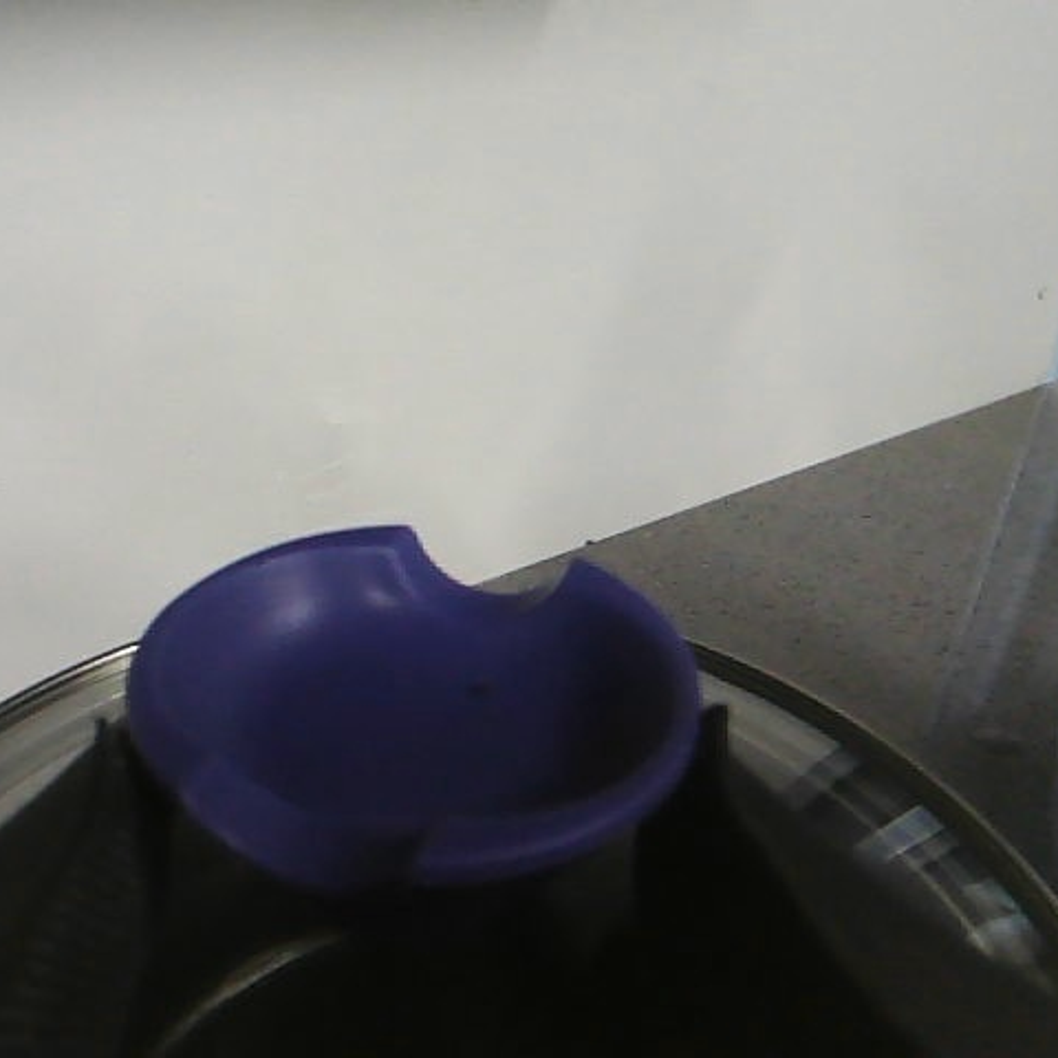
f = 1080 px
Prompt: Estimate the camera's range to the dark blue cupped knob. Use a full sentence.
Response: The camera depth at the dark blue cupped knob is 0.117 m.

Prompt: Am I right that the dark blue cupped knob is wider than 0.02 m?
Response: yep

